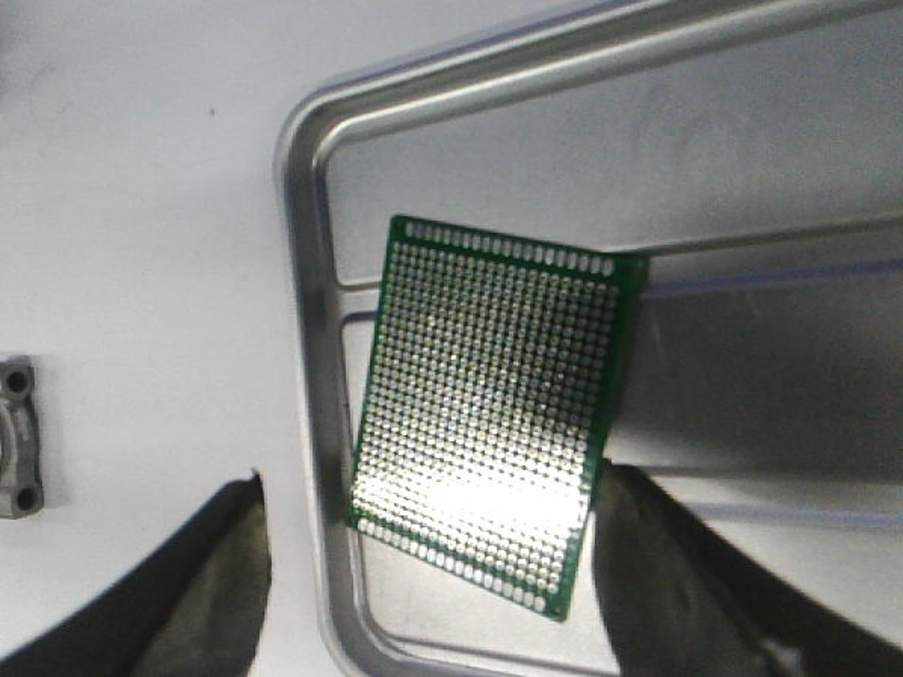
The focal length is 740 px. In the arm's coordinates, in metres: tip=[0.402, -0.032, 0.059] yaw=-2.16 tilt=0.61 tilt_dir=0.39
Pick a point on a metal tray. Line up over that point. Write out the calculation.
Metal tray: at (710, 129)
Going straight down, the gripper lands at: (552, 464)
Error right in the image ≈ 0.033 m
Error up in the image ≈ 0.066 m
Image right, in the arm's axes = (cos(yaw), sin(yaw)) = (cos(-2.16), sin(-2.16)) = (-0.556, -0.831)
Image up, in the arm's axes = (-sin(yaw), cos(yaw)) = (0.831, -0.556)
Move = error right × image right + error up × image up = 0.033 × (-0.556, -0.831) + 0.066 × (0.831, -0.556) = (0.036, -0.064) m
Target = tip + move = (0.402, -0.032) + (0.036, -0.064) = (0.438, -0.096) m
Length of the move = √(0.036² + (-0.064)²) = 0.073 m
Lined up already (within 0.02 m)? 0.073 ≥ 0.02, so no
